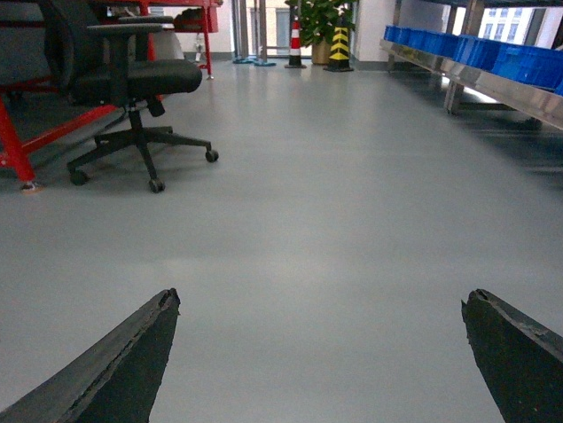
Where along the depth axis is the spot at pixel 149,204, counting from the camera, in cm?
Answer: Approx. 137.6 centimeters
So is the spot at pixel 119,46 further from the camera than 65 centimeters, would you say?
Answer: Yes
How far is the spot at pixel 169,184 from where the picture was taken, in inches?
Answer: Approx. 60.2 inches
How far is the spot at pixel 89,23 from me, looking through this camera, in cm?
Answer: Approx. 141.8 centimeters
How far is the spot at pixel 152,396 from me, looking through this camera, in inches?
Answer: Approx. 3.5 inches
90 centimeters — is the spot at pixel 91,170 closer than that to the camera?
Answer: No
